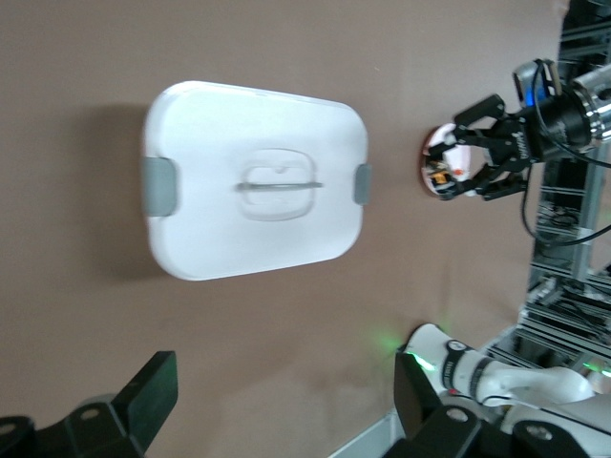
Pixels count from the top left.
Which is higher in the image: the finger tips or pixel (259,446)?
In the image, the finger tips appear higher than pixel (259,446).

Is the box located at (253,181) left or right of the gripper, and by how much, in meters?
Close to 0.062 meters left.

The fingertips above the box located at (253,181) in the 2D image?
No.

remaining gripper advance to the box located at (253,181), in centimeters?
32.6 centimeters or so.

